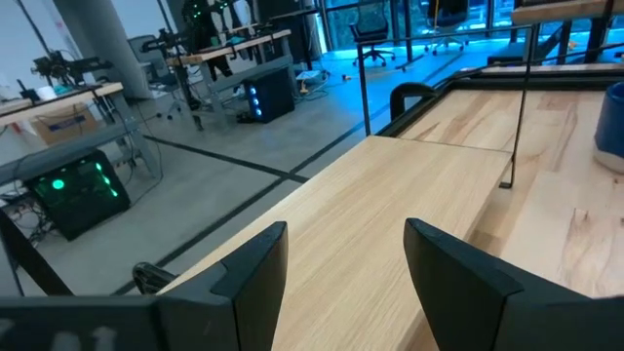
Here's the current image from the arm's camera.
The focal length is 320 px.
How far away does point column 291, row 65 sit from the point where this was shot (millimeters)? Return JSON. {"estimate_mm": 3719}
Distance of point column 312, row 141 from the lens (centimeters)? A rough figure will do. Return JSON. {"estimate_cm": 295}
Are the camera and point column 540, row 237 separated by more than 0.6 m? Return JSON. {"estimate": false}
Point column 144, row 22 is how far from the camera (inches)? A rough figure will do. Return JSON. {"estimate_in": 187}
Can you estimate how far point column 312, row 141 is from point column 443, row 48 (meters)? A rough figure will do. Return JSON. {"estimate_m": 3.27}
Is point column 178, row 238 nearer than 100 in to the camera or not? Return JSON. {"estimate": true}
